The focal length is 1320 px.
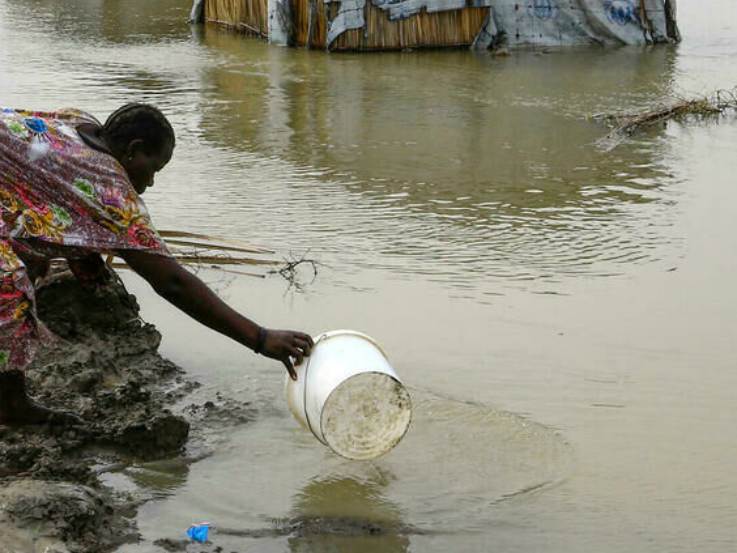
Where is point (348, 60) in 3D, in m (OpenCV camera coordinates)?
(-0.18, -1.91, 11.68)

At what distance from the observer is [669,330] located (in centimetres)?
488

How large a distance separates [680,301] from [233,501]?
2.34m

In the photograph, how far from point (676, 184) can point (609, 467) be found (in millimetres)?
3681

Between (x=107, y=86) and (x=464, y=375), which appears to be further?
(x=107, y=86)

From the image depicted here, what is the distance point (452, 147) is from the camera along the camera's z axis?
8.09 metres

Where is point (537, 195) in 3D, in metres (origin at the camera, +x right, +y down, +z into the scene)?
(0.89, -0.43, 6.91)

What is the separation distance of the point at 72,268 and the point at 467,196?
11.4 feet

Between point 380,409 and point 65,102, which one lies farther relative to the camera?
point 65,102

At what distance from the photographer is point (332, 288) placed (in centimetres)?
532

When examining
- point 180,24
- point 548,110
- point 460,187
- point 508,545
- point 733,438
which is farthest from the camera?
point 180,24

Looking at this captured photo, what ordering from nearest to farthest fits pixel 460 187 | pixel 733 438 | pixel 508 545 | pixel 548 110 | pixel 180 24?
pixel 508 545 < pixel 733 438 < pixel 460 187 < pixel 548 110 < pixel 180 24

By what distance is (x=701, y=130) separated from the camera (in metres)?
8.65

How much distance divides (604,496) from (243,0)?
1104 centimetres

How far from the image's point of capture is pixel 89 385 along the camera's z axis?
13.8 feet

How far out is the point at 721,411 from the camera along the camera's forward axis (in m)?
4.15

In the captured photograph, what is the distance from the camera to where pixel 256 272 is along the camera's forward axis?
5506 mm

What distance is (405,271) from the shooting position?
5.54m

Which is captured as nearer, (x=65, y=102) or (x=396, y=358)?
(x=396, y=358)

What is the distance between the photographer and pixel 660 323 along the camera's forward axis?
16.2ft

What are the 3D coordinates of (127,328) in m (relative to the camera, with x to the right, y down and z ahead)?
(-0.83, 0.18, 4.60)

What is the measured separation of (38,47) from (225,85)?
116 inches

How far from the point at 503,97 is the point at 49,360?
607 cm
